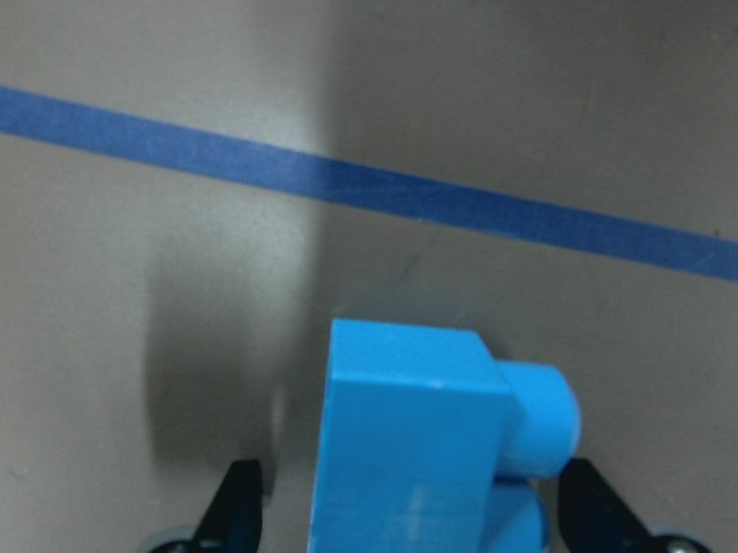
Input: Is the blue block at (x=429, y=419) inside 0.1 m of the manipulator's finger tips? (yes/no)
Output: yes
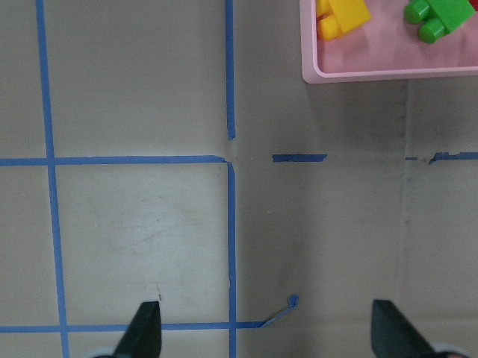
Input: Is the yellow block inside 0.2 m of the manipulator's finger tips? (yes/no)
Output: no
